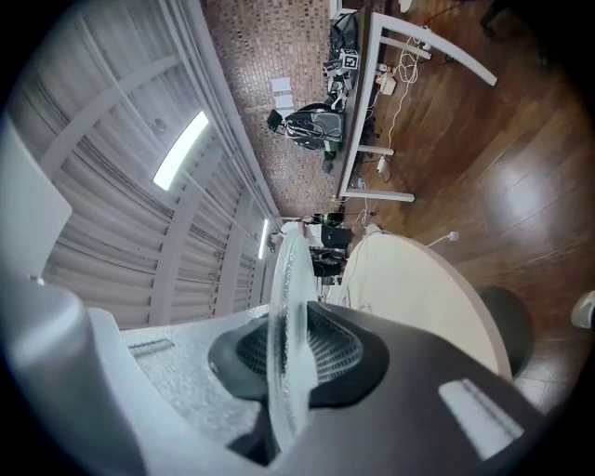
Operator: What depth would a depth sensor at the camera report for the spot at pixel x=192, y=280?
Robot: about 5.9 ft
Operator: What's the z-distance of the spot at pixel x=257, y=271 from the camera?
Robot: about 13.3 ft
Operator: Answer this for the image: the spot at pixel x=392, y=180 closer to the camera than the spot at pixel x=202, y=214? Yes or no?
Robot: yes
Operator: Would you say the spot at pixel x=233, y=152 lies more than 9.8 ft from where the camera is? Yes or no?
Robot: no
Operator: How far into the scene is the spot at pixel x=322, y=124, counting from the camera?
Robot: about 2.0 ft
Operator: the depth at the spot at pixel x=184, y=307?
Robot: about 5.1 ft
Operator: Find the real distance, not the image one, between the spot at pixel x=202, y=214 and the spot at pixel x=257, y=271.
Robot: about 8.3 ft
